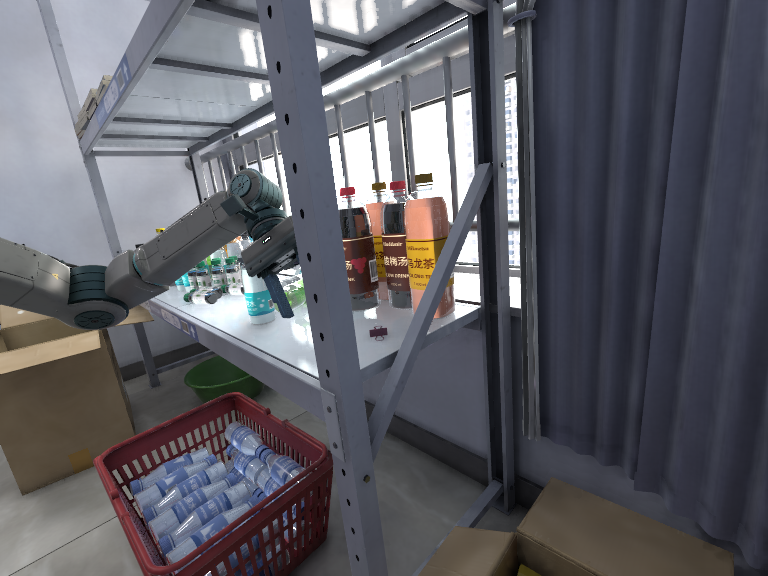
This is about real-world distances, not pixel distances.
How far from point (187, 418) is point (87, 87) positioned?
1.565 metres

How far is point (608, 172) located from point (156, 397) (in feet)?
5.935

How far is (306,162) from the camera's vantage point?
14.97 inches

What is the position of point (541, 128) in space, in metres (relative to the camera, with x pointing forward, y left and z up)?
(0.598, -0.262, 0.265)

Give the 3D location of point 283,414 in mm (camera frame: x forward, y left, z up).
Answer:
(1337, 373, -469)

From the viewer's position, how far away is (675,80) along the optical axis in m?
0.455

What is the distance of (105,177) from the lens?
1651 mm

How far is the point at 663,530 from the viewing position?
57.2cm

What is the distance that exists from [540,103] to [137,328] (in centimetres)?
175.9

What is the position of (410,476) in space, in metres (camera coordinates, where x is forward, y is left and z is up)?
(0.975, -0.072, -0.510)

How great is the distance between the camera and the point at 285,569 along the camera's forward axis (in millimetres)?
736

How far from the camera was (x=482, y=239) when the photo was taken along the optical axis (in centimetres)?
72.3

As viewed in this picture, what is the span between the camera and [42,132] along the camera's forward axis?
149.4 centimetres

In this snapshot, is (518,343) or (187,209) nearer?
(518,343)

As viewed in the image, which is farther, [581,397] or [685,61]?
[581,397]

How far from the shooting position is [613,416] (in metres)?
0.621

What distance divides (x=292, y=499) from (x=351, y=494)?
0.280 metres

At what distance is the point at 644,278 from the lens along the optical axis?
0.537m

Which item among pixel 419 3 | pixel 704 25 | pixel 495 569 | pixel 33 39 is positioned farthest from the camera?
pixel 33 39

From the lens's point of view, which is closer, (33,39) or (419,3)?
(419,3)

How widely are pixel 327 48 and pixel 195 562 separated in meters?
0.979

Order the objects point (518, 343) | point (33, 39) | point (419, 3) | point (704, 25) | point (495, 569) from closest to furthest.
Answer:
point (704, 25), point (495, 569), point (419, 3), point (518, 343), point (33, 39)

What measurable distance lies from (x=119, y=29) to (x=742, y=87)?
223.0cm
